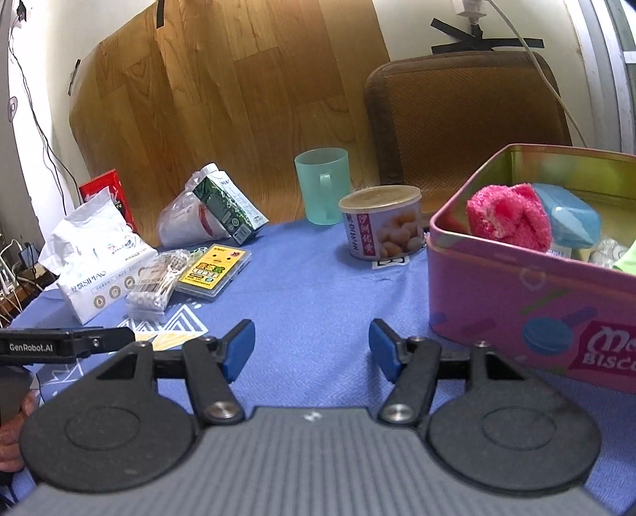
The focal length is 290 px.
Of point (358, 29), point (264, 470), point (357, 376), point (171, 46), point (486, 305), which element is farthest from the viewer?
point (171, 46)

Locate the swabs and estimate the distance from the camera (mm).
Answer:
(157,286), 271 mm

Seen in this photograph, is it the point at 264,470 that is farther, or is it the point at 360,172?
the point at 360,172

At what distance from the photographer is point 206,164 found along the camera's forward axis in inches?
21.48

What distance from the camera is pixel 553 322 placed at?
0.327 ft

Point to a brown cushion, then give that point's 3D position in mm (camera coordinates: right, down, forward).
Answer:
(465, 119), at (240, -208, 377)

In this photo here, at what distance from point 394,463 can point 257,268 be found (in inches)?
11.63

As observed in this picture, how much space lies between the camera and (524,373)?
0.199 ft

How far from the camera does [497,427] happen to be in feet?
0.144

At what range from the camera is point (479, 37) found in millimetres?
328

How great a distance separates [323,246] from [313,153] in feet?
0.574

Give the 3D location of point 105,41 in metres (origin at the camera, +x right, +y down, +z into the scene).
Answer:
(-0.488, -0.509, 0.437)

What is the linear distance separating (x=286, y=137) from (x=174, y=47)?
314 millimetres

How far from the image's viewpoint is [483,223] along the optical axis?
0.156 m

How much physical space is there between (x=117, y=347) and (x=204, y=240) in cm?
32.2

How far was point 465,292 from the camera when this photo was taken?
136 millimetres

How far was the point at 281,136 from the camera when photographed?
1.618 ft

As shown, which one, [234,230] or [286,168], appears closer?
[234,230]

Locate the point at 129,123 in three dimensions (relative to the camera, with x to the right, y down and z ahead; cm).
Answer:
(-40.4, -29.4, 52.7)

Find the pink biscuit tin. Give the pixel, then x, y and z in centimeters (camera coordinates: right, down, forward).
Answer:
(529, 294), at (9.9, 1.8, 10.6)

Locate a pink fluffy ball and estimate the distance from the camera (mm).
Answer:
(509, 216), 147 mm

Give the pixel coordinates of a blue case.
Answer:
(572, 220)
